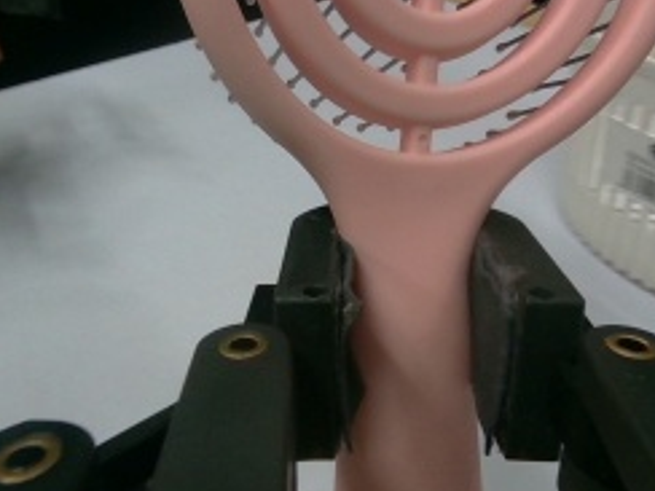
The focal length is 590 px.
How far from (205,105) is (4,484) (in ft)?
1.337

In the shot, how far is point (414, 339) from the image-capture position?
0.084 meters

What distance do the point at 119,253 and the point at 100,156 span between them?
114mm

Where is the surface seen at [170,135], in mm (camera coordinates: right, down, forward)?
(-108, -76, 405)

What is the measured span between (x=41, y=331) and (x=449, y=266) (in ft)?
0.792

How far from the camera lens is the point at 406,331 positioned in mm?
83

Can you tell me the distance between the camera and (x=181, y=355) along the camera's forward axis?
0.249 meters

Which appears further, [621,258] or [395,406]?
[621,258]

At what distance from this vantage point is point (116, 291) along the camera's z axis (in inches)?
11.25

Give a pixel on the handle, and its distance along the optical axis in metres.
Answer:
[420,347], 0.084 metres

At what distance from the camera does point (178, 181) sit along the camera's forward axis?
35.8 centimetres

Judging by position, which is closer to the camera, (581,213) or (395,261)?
(395,261)

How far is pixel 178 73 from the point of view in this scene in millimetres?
492

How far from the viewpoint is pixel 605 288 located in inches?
9.89

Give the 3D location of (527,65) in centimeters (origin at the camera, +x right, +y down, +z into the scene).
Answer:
(2.6, -2.3, 7.4)

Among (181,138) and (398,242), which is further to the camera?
(181,138)

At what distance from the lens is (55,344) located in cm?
26.2

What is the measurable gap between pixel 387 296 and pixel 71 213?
1.002 ft
